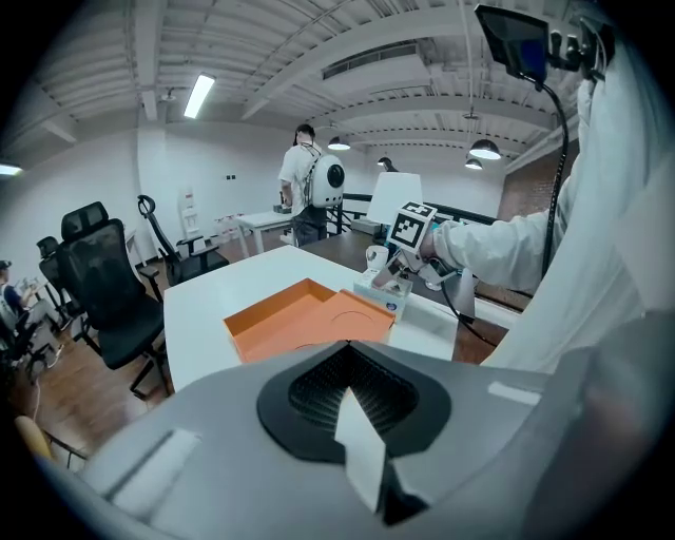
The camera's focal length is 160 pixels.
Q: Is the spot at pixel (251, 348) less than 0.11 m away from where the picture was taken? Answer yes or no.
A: No
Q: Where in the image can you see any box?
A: (307, 316)
